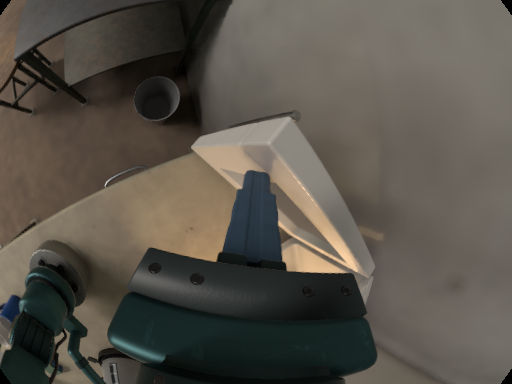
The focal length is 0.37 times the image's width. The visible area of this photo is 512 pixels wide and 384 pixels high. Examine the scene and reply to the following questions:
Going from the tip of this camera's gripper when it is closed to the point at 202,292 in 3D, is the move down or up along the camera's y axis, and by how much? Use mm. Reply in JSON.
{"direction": "down", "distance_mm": 42}

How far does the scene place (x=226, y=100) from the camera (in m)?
0.70

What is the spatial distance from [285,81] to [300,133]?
0.36 meters

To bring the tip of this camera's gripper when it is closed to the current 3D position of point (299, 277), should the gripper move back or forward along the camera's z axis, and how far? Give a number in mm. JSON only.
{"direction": "back", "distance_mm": 108}

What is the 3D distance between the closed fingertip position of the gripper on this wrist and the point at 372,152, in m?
0.26

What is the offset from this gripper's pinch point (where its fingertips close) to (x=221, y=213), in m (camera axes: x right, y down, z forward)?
(-0.076, 0.058, 0.236)

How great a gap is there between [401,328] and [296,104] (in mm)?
682

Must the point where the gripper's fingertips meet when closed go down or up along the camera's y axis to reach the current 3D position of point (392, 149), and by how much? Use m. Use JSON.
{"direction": "up", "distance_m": 0.062}

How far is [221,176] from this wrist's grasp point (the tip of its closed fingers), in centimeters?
23.2

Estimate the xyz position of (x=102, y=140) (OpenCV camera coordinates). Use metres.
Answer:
(-0.938, -0.315, 0.846)

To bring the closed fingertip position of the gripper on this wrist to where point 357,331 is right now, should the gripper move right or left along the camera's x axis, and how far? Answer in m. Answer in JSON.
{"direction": "right", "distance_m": 0.031}

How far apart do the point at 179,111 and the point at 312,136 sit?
0.98m

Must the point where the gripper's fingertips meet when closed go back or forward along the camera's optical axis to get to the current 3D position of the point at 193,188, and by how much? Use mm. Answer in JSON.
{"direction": "forward", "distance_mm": 193}

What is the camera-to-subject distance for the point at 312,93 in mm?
357

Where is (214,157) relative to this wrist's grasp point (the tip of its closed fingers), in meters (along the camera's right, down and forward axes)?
(-0.060, -0.038, 0.093)

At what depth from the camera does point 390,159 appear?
0.27 meters

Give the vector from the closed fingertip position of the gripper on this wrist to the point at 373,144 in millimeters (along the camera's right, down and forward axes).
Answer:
(213, -75, 120)

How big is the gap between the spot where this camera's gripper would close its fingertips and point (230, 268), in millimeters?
115

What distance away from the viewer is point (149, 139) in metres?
1.01

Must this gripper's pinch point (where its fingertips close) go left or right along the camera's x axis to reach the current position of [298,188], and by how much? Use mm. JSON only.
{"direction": "right", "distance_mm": 34}
